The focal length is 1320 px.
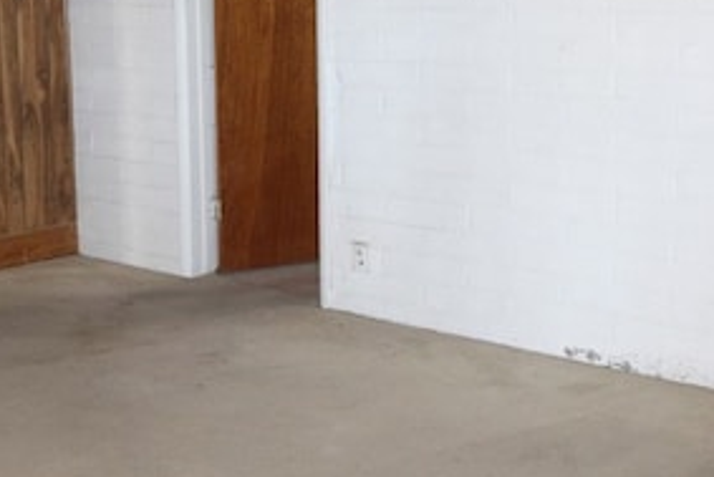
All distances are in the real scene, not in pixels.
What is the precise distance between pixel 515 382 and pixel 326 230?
3.91ft

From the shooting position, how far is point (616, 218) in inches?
179

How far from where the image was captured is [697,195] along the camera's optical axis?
436 cm

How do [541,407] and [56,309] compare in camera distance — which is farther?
[56,309]

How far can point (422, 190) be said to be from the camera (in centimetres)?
503

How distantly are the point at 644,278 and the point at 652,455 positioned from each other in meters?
0.83

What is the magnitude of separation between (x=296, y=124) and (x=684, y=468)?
2.88 metres

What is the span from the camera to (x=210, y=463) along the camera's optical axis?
3712 millimetres

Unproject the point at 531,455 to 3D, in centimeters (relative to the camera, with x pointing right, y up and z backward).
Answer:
(49, -61, -383)

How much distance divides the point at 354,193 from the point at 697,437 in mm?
1752

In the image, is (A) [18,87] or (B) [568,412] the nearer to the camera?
(B) [568,412]

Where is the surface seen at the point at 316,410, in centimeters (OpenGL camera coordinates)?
(-13, -54, -417)

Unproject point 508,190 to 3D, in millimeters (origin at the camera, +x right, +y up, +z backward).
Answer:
(533, 172, -4796)

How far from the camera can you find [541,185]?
471 centimetres

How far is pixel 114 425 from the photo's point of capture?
3999mm

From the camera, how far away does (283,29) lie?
5983mm

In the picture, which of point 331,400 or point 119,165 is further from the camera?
point 119,165

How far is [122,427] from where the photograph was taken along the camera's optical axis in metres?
3.98

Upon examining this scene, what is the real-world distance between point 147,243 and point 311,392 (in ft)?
6.39

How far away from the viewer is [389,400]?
4276mm

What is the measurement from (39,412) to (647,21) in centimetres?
232
